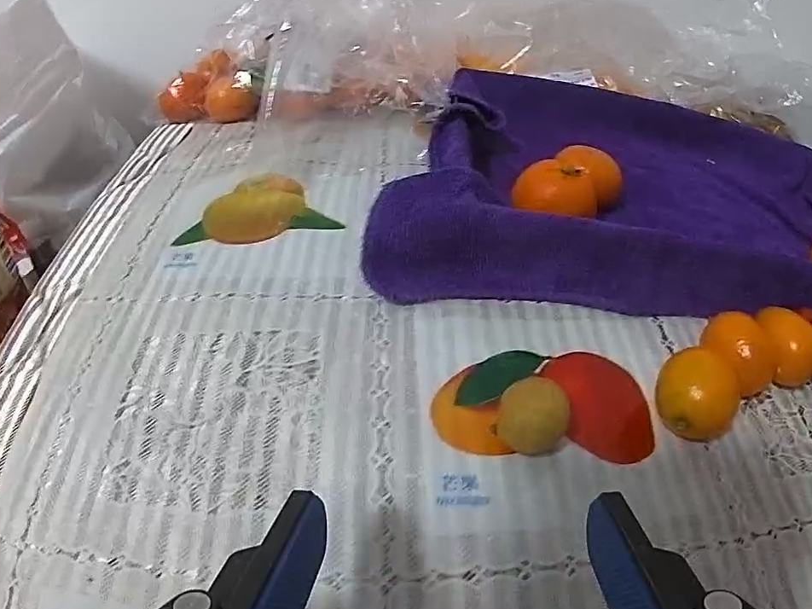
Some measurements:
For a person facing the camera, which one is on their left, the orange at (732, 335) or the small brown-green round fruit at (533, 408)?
the orange

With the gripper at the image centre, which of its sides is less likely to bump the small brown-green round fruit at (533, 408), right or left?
left

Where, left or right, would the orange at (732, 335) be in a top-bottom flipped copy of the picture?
right

